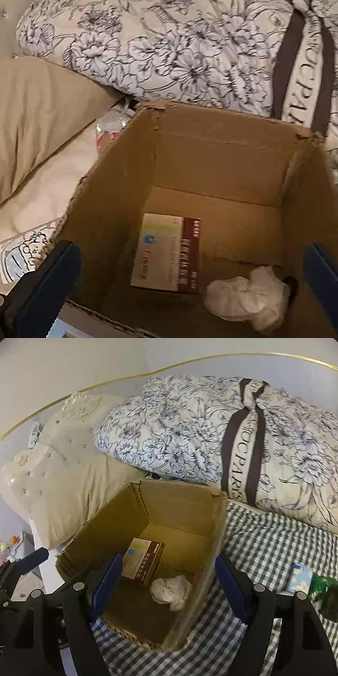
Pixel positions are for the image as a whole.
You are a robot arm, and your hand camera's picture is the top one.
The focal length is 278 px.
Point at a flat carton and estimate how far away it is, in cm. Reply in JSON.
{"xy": [167, 253], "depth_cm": 29.7}
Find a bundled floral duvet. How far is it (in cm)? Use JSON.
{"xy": [202, 28], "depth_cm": 48.3}
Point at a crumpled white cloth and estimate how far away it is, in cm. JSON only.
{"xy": [247, 295], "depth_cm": 25.9}
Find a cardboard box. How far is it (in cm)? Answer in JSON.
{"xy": [215, 145], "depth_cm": 35.1}
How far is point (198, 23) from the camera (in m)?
0.49
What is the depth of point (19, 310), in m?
0.06
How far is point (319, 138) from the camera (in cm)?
30.4
